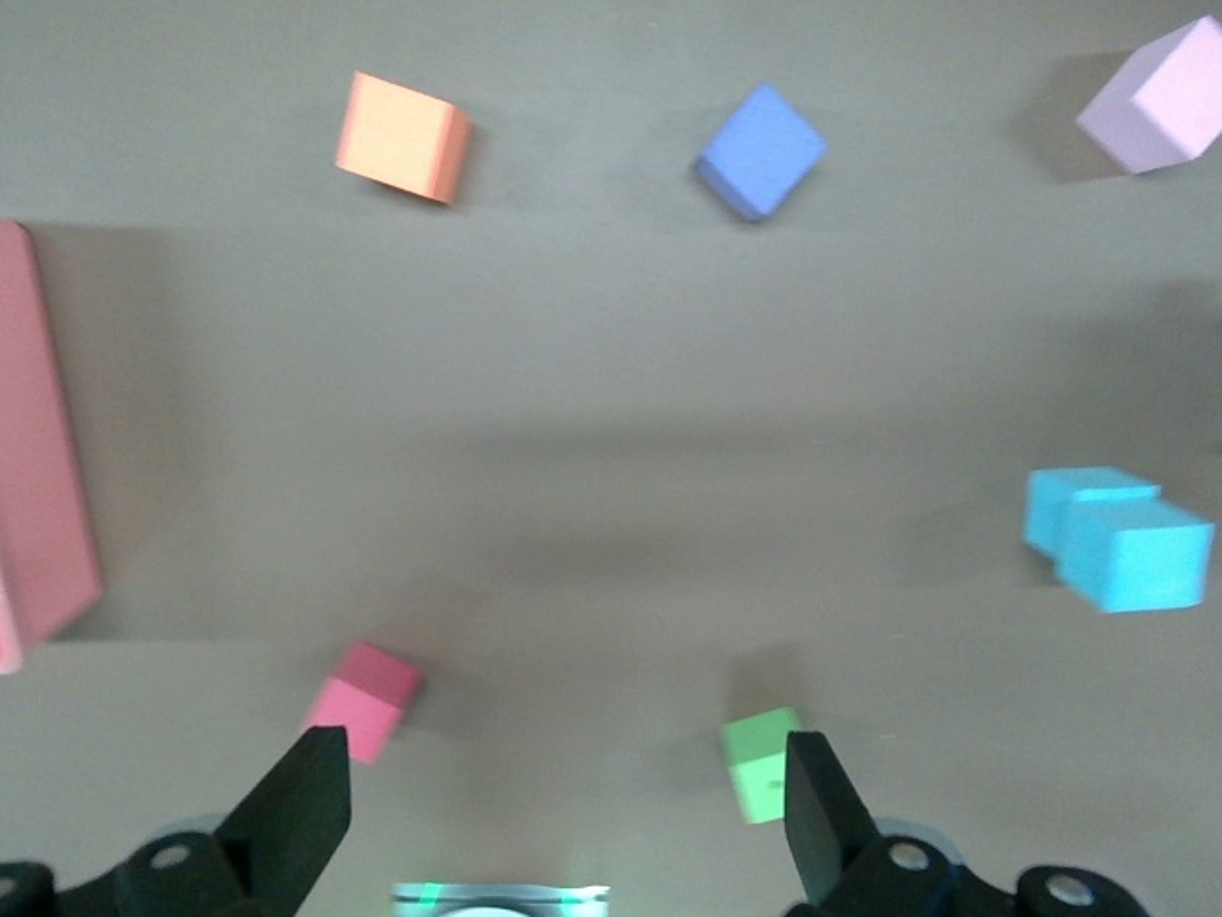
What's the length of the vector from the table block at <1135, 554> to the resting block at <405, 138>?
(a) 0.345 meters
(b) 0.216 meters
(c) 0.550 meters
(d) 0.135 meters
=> (c) 0.550 meters
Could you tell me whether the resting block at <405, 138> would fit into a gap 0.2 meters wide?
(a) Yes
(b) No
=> (a) Yes
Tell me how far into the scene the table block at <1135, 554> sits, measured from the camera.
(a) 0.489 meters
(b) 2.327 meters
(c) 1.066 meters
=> (a) 0.489 meters
